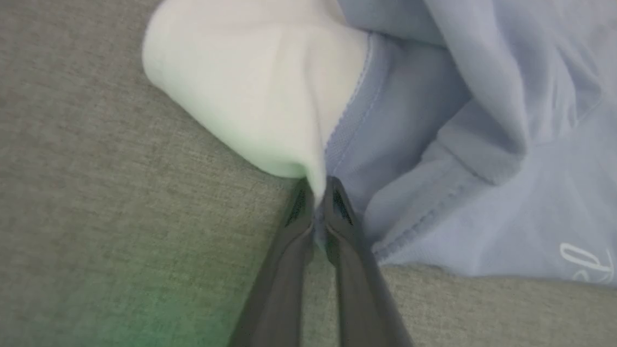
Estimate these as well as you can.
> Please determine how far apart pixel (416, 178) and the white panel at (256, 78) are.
6.6 centimetres
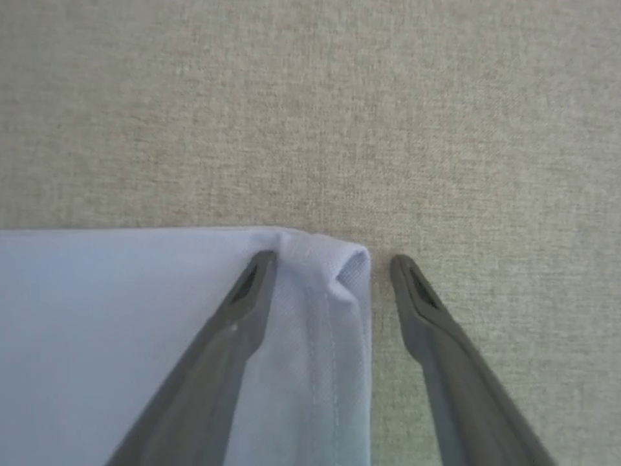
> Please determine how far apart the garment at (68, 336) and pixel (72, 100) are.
7.3 centimetres
